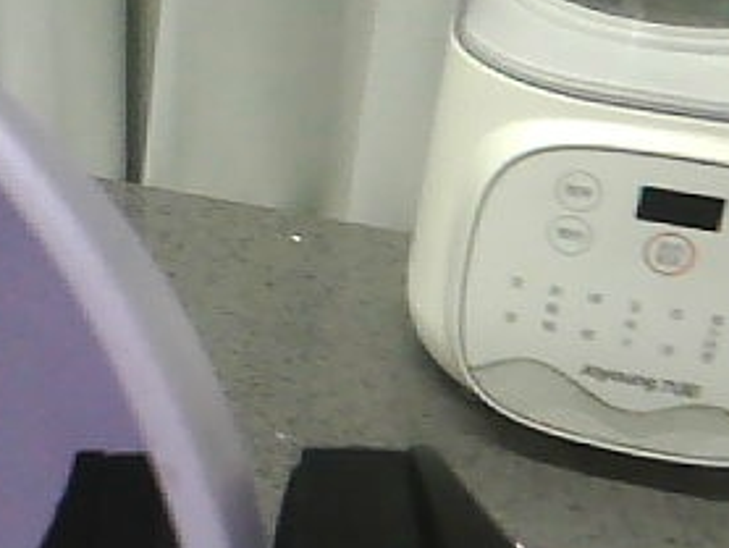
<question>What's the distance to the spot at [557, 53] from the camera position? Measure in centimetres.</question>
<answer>49.8 cm</answer>
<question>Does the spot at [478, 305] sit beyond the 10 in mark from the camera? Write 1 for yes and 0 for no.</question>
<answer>1</answer>
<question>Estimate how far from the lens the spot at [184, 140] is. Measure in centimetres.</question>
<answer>73.2 cm</answer>
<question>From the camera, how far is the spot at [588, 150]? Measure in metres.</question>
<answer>0.485 m</answer>
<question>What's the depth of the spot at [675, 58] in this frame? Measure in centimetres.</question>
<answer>49.7 cm</answer>
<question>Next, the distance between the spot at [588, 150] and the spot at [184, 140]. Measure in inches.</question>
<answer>12.2 in</answer>
